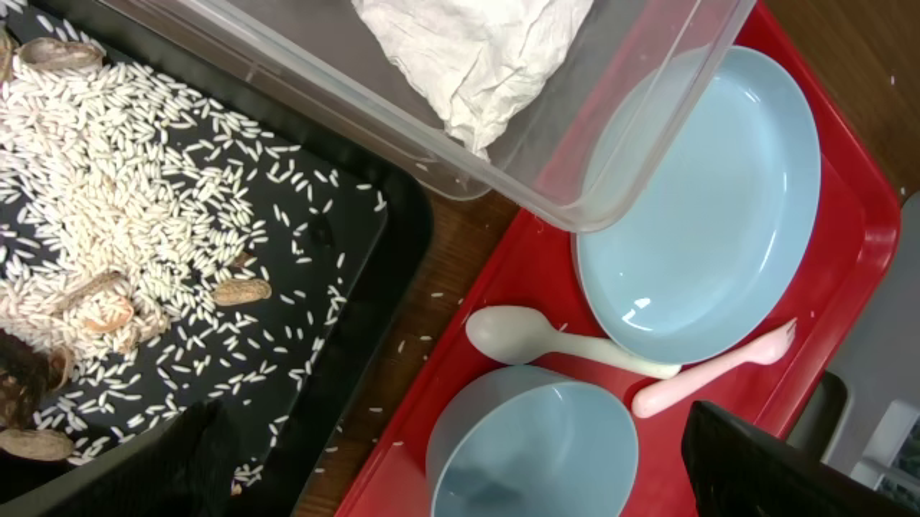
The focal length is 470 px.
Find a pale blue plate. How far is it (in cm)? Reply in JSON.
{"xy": [687, 267], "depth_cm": 29.7}
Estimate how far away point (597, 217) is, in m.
0.140
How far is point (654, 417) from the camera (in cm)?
32.0
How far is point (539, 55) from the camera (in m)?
0.198
